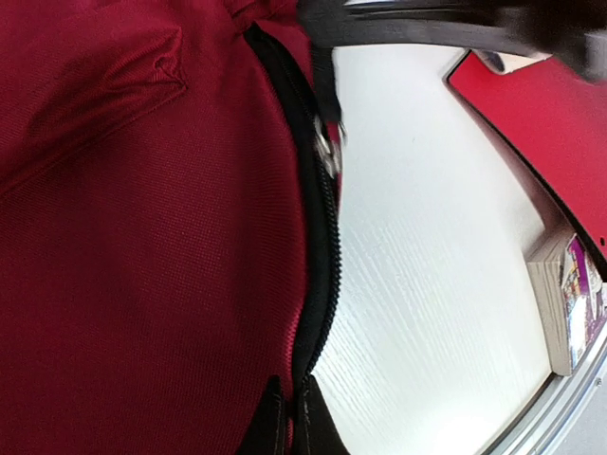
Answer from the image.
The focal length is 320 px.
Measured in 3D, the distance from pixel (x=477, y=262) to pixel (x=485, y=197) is 5 centimeters.
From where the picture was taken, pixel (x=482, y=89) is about 21 centimeters away.
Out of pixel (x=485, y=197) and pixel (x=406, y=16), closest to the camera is pixel (x=406, y=16).
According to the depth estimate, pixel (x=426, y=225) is 19 centimeters from the camera.
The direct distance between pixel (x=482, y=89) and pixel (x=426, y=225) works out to 12 centimeters.
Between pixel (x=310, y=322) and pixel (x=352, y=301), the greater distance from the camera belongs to pixel (x=352, y=301).
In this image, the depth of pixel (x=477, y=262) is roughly 20 centimeters.
